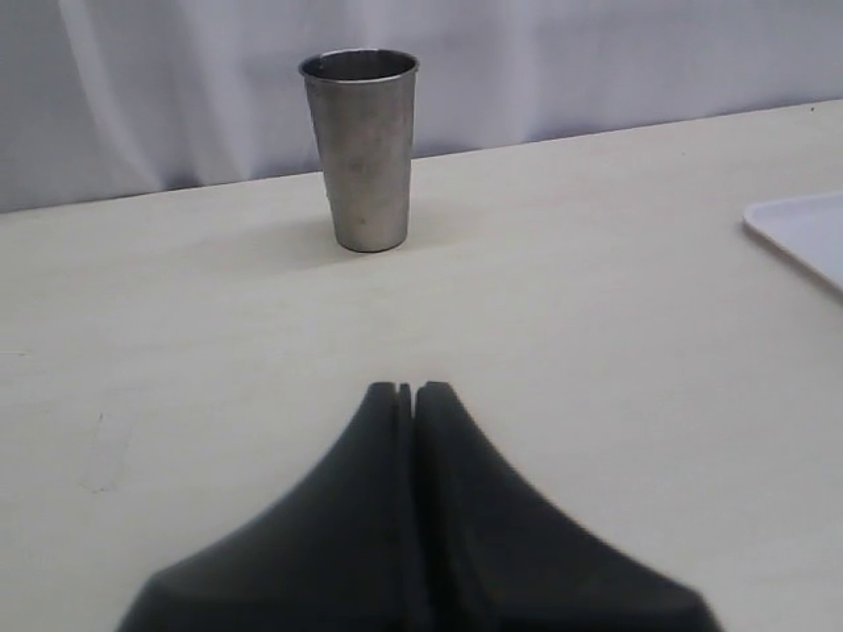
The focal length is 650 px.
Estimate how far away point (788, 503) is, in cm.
31.0
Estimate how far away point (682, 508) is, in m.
0.310
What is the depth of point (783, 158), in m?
0.648
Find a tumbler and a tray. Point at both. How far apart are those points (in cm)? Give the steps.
Tumbler: at (362, 148), depth ≈ 46.9 cm
Tray: at (806, 233), depth ≈ 52.4 cm
Offset in the image plane ≈ 35.5 cm
Depth offset = 52.4 − 46.9 = 5.5 cm
Total distance = √(offset in the image plane² + depth offset²) = √(35.5² + 5.5²) = 35.9 cm
